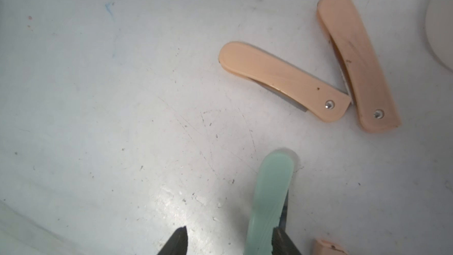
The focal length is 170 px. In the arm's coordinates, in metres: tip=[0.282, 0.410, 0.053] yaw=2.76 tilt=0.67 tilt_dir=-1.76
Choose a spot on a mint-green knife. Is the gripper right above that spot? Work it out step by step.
Mint-green knife: at (275, 171)
Where the gripper would land: (237, 221)
Gap right in the image ≈ 0.027 m
Gap up in the image ≈ 0.034 m
Image right, in the arm's axes = (cos(yaw), sin(yaw)) = (cos(2.76), sin(2.76)) = (-0.928, 0.372)
Image up, in the arm's axes = (-sin(yaw), cos(yaw)) = (-0.372, -0.928)
Move = gap right * image right + gap up * image up = 0.027 * (-0.928, 0.372) + 0.034 * (-0.372, -0.928) = (-0.038, -0.022) m
Goal = tip + move = (0.282, 0.410) + (-0.038, -0.022) = (0.244, 0.388) m
Length of the move = sqrt((-0.038)^2 + (-0.022)^2) = 0.044 m
Lined up (within 0.02 m)? 0.044 >= 0.02, so no
